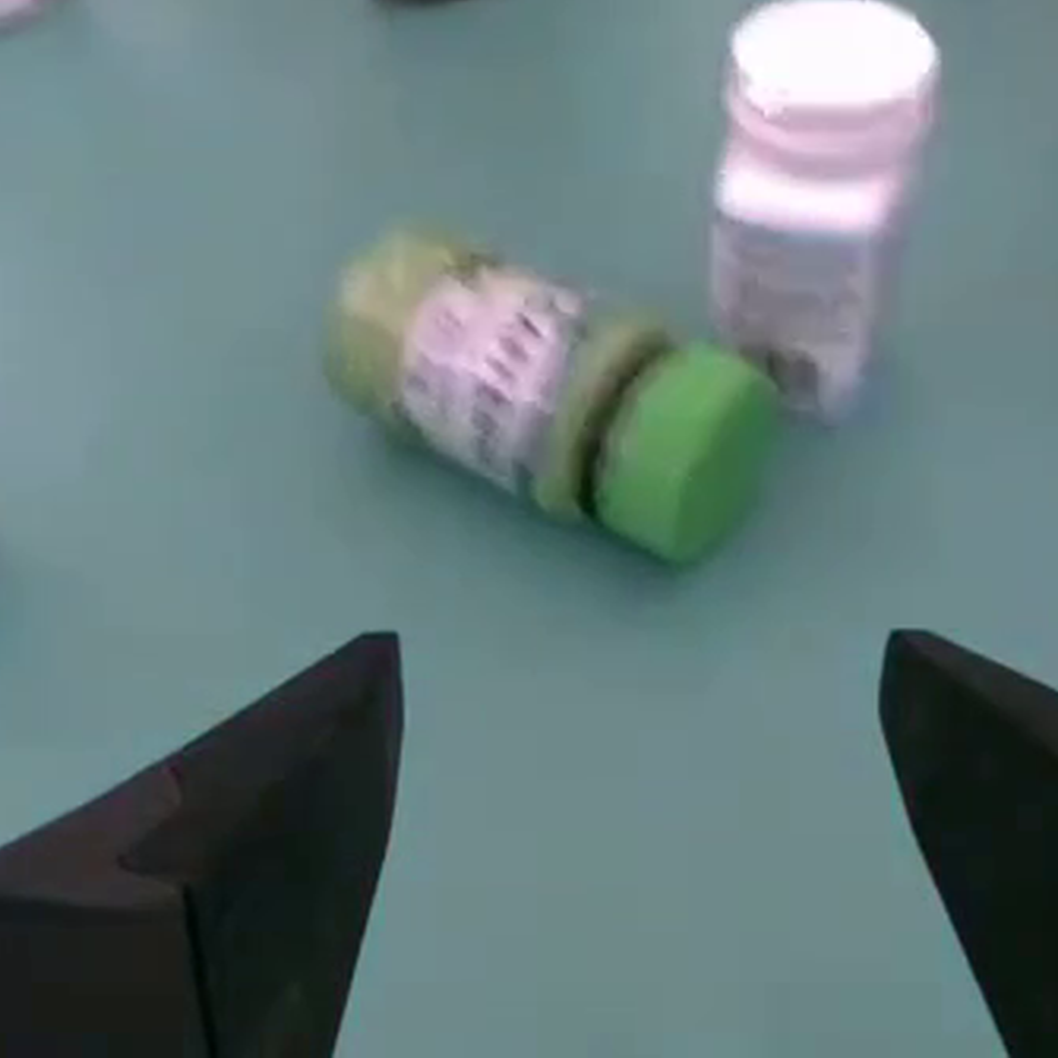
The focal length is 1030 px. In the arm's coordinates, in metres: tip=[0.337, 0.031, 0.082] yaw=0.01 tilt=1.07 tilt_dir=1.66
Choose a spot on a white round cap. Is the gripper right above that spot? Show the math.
White round cap: pixel (835, 52)
Going straight down, the gripper lands at: (677, 946)
Error right in the image: about 0.046 m
Error up in the image: about 0.141 m
Image right, in the arm's axes = (cos(yaw), sin(yaw)) = (cos(0.01), sin(0.01)) = (1.000, 0.010)
Image up, in the arm's axes = (-sin(yaw), cos(yaw)) = (-0.010, 1.000)
Move = error right * image right + error up * image up = 0.046 * (1.000, 0.010) + 0.141 * (-0.010, 1.000) = (0.045, 0.141) m
Target = tip + move = (0.337, 0.031) + (0.045, 0.141) = (0.382, 0.172) m
Length of the move = sqrt(0.045^2 + 0.141^2) = 0.148 m
Lined up (within 0.02 m)? 0.148 >= 0.02, so no
